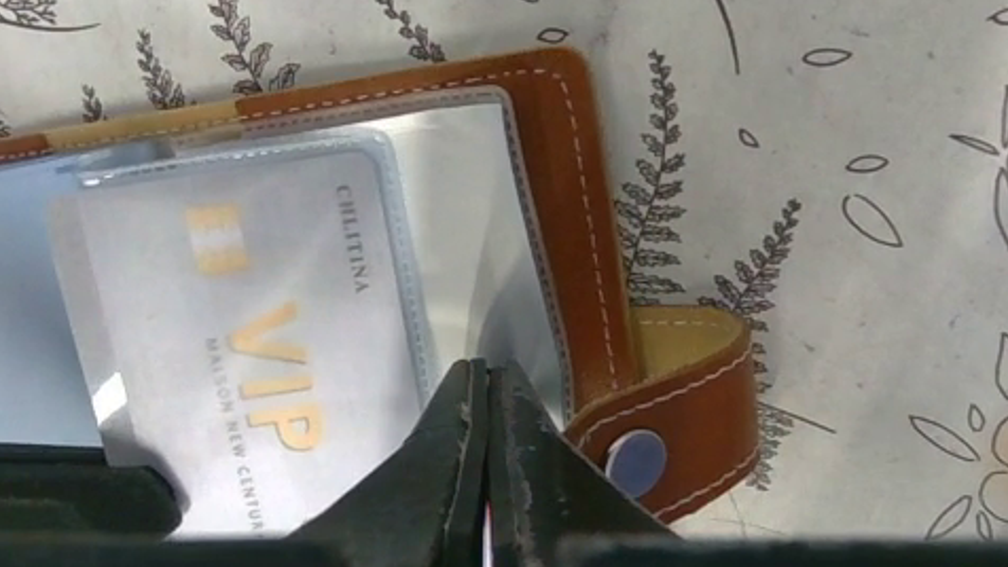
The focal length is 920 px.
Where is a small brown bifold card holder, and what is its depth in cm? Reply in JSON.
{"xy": [653, 390], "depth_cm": 13.8}
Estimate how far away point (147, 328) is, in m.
0.152
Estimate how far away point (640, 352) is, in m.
0.142
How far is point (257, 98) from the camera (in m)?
0.150
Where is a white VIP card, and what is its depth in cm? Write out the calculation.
Position in the image: (234, 257)
Endpoints: (84, 376), (420, 305)
Size in the image = sqrt((420 - 84)^2 + (376 - 305)^2) = 343 px
Physical size ≈ 5.8 cm
Depth = focal length * physical size / size in the image = 920 * 5.8 / 343 = 15.6 cm
